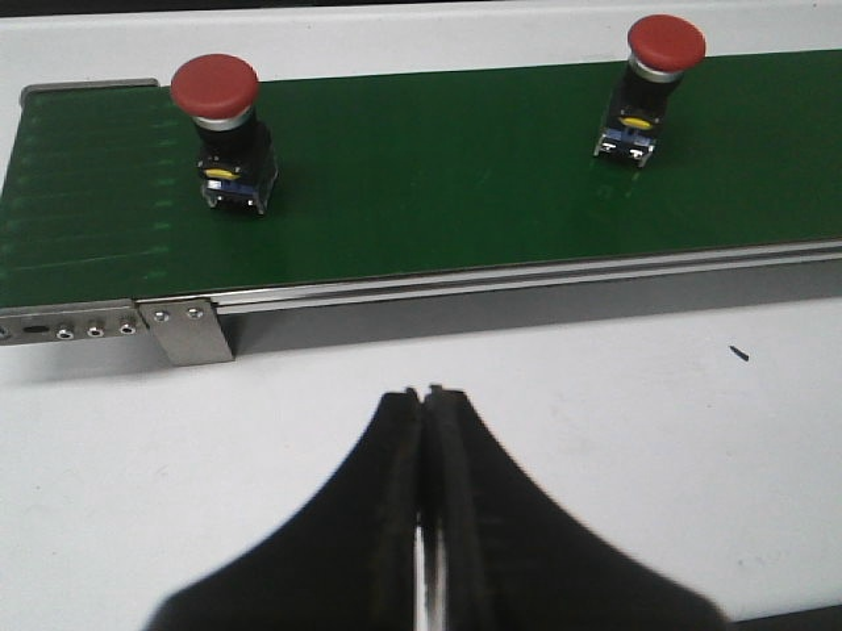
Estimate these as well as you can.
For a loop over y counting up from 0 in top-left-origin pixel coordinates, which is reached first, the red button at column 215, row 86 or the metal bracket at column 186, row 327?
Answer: the red button
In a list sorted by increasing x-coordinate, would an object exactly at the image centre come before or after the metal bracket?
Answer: after
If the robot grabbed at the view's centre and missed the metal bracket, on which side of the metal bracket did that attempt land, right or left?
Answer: right
